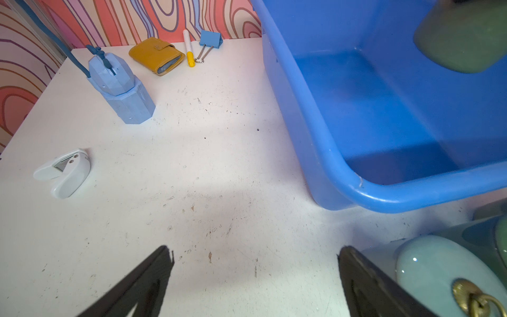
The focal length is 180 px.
[INFO] the blue basket near x=397, y=126 depth along approach from the fingertips: 243 millimeters
[INFO] the blue basket near x=397, y=126 L-R distance from jaws: 256 millimeters to the right
